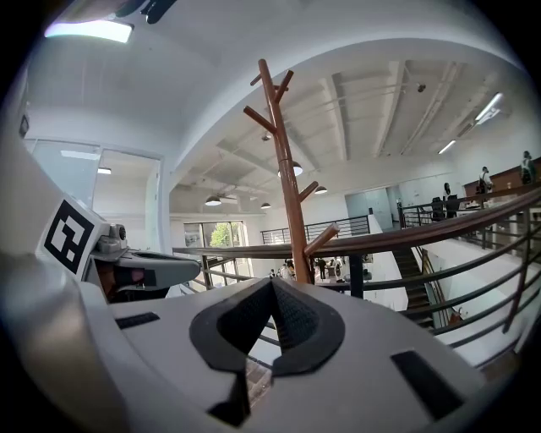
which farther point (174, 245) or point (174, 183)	point (174, 245)
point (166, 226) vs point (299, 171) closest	point (166, 226)
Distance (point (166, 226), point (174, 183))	0.92 meters
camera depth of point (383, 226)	4.66 meters
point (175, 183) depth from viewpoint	1.93 meters
